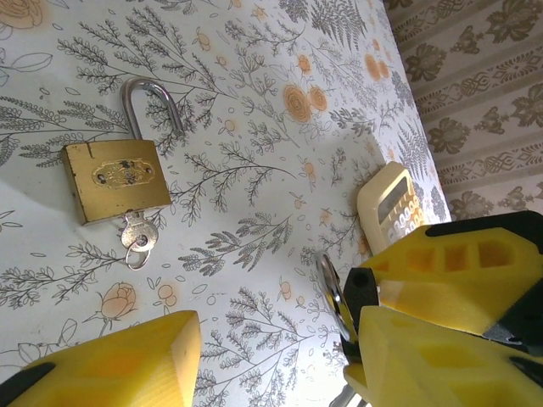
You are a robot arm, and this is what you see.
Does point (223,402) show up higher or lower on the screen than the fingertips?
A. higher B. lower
B. lower
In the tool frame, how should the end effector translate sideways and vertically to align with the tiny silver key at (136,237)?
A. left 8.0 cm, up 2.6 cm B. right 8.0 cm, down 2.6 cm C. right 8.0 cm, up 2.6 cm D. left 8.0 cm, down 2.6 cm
D. left 8.0 cm, down 2.6 cm
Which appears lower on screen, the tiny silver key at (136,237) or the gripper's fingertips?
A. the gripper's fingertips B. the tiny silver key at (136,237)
A. the gripper's fingertips
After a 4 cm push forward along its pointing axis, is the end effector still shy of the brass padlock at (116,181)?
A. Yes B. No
A. Yes
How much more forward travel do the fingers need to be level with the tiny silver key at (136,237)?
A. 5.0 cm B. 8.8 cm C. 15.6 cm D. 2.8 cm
B. 8.8 cm
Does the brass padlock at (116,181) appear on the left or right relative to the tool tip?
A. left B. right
A. left
